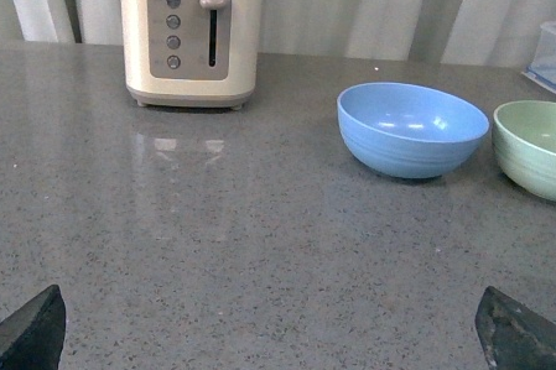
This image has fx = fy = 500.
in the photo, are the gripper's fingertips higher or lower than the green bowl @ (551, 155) lower
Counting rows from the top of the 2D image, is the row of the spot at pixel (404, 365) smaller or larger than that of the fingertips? larger
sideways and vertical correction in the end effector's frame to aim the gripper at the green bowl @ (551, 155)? right by 25.4 centimetres and down by 9.4 centimetres
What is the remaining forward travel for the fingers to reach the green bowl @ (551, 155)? 27.6 centimetres
